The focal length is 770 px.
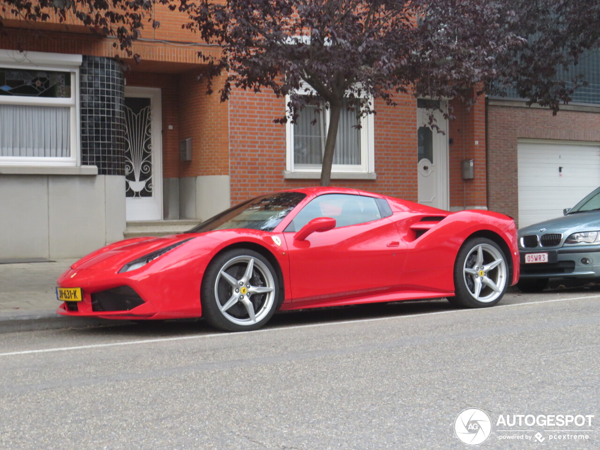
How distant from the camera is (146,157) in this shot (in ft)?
50.4

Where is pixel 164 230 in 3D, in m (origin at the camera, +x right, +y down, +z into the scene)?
(-2.51, 0.11, 14.25)

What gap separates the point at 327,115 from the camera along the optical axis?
1541 cm

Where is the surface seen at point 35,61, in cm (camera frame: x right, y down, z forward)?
(-446, -276, 1296)

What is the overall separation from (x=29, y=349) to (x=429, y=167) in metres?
12.6

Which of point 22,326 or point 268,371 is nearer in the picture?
point 268,371

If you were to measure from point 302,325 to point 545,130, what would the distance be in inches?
523

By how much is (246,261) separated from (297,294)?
1.98ft

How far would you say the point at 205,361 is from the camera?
218 inches

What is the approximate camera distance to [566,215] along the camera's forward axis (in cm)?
1088

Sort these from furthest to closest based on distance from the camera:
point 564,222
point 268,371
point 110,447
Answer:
point 564,222 → point 268,371 → point 110,447

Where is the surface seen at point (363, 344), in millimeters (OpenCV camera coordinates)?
(510, 951, 6133)

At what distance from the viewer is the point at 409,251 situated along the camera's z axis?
779 cm

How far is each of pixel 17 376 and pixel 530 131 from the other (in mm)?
15640

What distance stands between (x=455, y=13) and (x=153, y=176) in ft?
23.4

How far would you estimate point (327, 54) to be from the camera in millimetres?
10305

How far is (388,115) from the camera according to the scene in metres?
16.0

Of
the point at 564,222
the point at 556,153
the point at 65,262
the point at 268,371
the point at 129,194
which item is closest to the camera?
the point at 268,371

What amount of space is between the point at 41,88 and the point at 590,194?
915 cm

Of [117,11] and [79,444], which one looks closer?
[79,444]

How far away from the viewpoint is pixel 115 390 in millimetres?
4691

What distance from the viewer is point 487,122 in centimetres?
1775
